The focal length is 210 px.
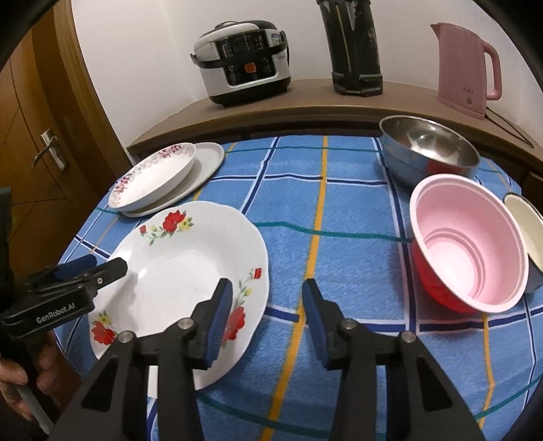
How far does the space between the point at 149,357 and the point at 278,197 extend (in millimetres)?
191

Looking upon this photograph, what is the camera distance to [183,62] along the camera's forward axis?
56.6 centimetres

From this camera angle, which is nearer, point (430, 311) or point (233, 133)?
point (430, 311)

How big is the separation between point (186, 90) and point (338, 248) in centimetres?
83.0

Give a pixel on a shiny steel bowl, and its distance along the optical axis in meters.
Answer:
(428, 149), 0.189 meters

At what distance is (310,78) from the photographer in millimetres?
550

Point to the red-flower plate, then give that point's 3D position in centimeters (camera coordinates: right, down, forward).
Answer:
(180, 271), at (-7.7, 3.6, 17.7)

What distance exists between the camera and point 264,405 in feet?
0.311

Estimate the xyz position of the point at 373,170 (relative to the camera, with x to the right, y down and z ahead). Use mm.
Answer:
(131, -75, 220)

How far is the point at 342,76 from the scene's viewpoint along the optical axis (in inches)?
11.81

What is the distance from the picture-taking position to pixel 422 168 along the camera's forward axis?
14.2 cm

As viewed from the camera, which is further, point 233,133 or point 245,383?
point 233,133

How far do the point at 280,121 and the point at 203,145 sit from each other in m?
0.155

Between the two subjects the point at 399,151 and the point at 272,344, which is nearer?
the point at 272,344

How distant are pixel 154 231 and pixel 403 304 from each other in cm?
23.5

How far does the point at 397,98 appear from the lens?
299mm

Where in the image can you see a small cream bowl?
(524, 224)

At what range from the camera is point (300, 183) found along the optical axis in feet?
0.752

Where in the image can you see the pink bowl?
[472,251]

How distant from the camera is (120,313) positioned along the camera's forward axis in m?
0.147

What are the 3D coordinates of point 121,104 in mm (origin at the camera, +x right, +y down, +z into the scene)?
(-410, -367, 403)
